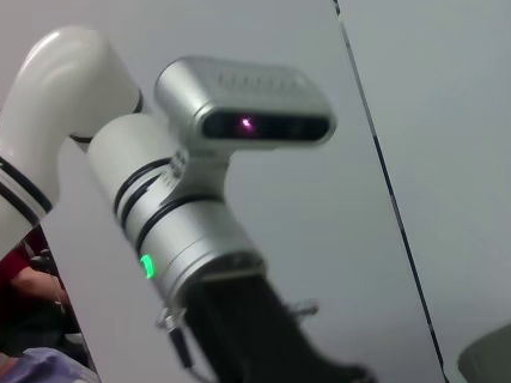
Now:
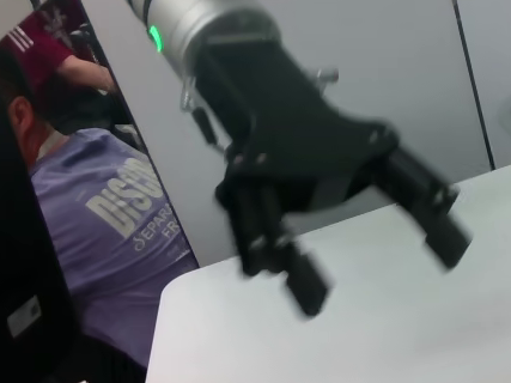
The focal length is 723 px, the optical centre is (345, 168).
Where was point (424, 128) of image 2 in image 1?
[378, 352]
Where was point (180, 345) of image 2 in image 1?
out of view
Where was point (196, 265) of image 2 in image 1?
out of view
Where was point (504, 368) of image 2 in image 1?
out of view
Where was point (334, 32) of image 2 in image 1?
[289, 263]
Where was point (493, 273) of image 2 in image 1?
out of view
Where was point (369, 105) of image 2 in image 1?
[324, 331]
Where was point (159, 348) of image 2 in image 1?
out of view
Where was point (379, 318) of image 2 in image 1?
out of view
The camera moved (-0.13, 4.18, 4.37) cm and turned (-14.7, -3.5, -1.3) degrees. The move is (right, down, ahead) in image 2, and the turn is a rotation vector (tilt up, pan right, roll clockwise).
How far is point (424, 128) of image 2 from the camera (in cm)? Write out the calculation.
In image 1: (378, 352)
Lens distortion: small
Without the rotation = (378, 352) rotated by (14.7, 3.5, 1.3) degrees = (419, 164)
Disparity in y = 164 - 128 = 36 px
Pixels from centre = 164 - 168 = -4 px
Depth = (focal length × move down - pixels from centre × move ahead) / disparity = (723 × 4.18 - (-4) × 4.37) / 36 = (3022.14 - (-17.48)) / 36 = 3039.62 / 36 = 84.4 cm
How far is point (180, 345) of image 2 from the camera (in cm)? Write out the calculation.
In image 1: out of view, so can't triangulate
Depth ≈ 68.2 cm
